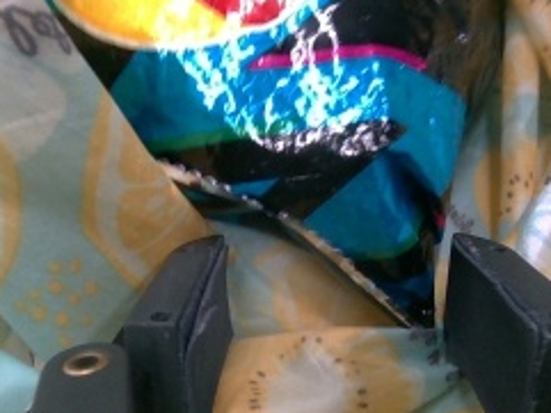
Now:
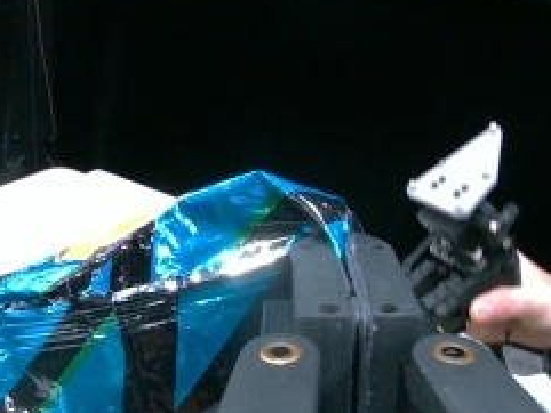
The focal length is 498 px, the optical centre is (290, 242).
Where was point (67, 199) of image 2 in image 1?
out of view
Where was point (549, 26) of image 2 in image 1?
out of view
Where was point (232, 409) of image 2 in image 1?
moved
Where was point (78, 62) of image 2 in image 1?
out of view
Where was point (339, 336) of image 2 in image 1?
moved
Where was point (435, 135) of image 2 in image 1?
out of view
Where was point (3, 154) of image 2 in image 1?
out of view
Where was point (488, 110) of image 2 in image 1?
out of view
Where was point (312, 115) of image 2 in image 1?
out of view
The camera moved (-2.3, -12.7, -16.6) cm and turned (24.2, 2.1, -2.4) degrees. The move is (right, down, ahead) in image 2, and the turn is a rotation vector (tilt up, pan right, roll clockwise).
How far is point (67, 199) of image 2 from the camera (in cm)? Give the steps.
Same point in image 1: out of view, so can't triangulate
Depth by eye: about 56.7 cm
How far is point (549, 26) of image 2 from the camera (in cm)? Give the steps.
Same point in image 1: out of view, so can't triangulate
Depth by eye: about 104.0 cm
